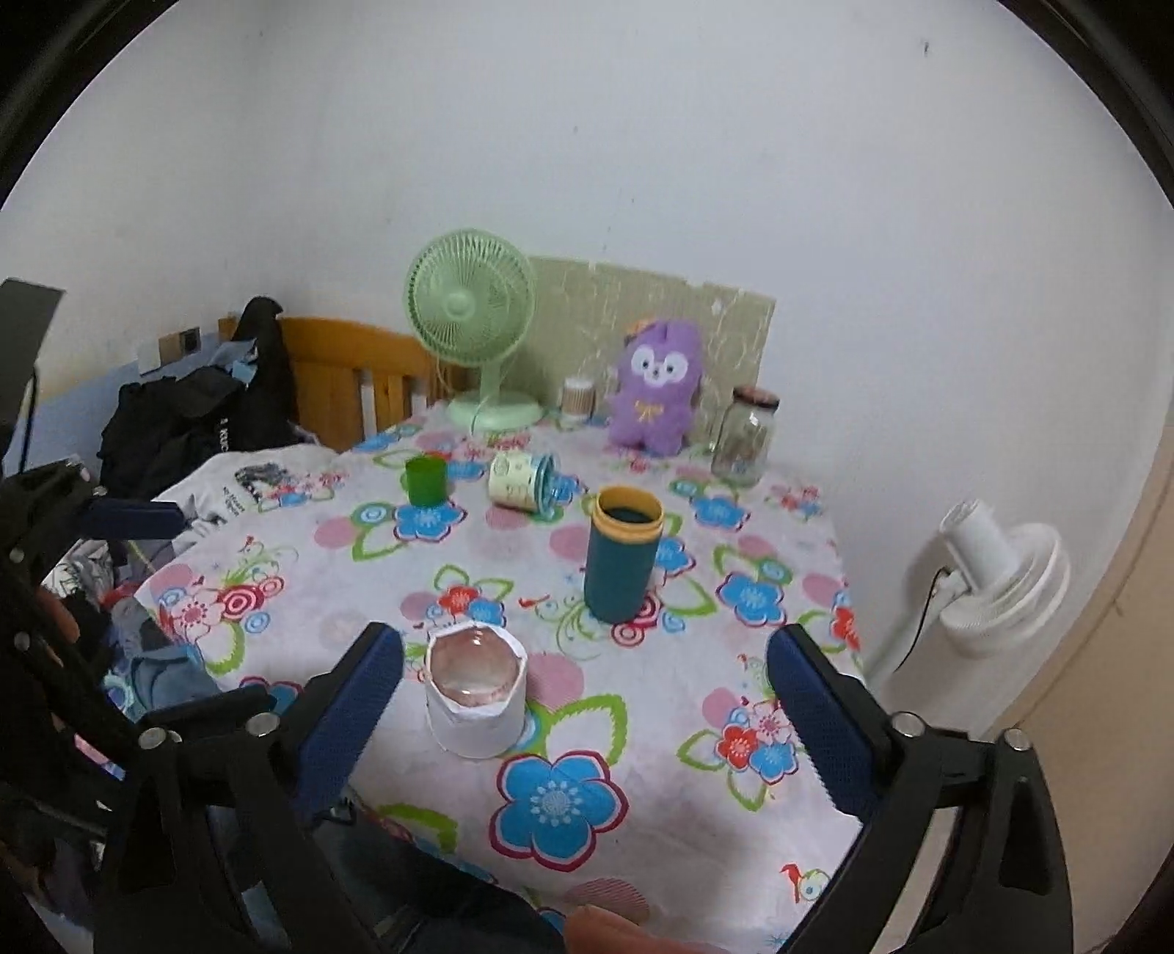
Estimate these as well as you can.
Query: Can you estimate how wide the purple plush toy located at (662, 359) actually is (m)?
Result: 0.125 m
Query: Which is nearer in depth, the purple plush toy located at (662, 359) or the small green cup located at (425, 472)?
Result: the small green cup
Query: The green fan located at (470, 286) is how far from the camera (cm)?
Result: 58.8 cm
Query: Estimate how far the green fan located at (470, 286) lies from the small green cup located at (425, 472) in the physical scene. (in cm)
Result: 28.1 cm
